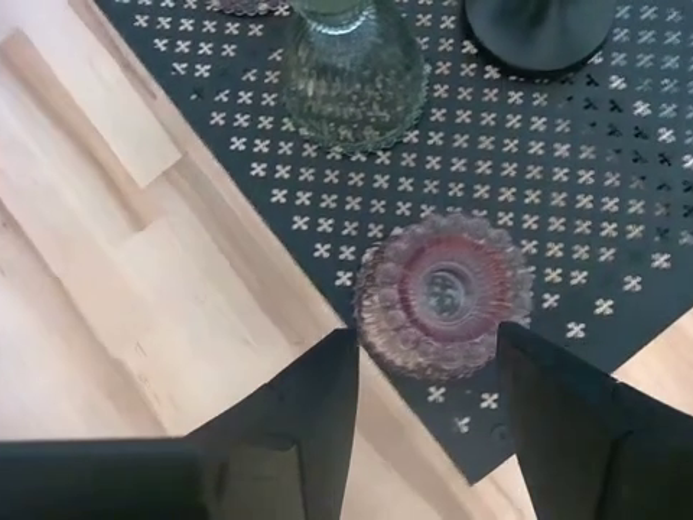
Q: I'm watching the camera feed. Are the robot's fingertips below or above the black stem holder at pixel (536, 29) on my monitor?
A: below
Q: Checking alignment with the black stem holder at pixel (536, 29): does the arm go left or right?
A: right
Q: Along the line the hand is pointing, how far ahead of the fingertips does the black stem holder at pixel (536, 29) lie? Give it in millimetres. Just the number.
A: 133
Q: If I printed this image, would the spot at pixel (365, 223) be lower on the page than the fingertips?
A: no
